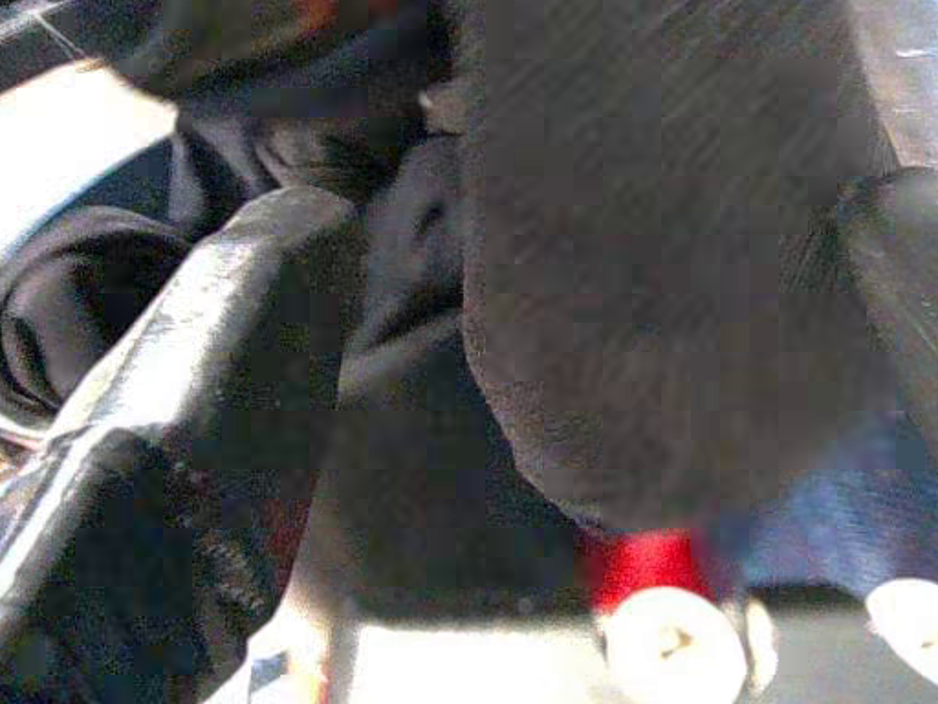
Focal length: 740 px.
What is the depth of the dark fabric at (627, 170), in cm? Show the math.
Physical size: about 5.6 cm
Opposite edges: (465, 182), (889, 153)
Size in the image = sqrt((889 - 465)^2 + (182 - 153)^2) = 425 px
Distance = focal length * physical size / size in the image = 740 * 5.6 / 425 = 9.8 cm
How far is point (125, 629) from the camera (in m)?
0.054
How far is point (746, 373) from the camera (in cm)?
10.7
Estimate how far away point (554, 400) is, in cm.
11.1
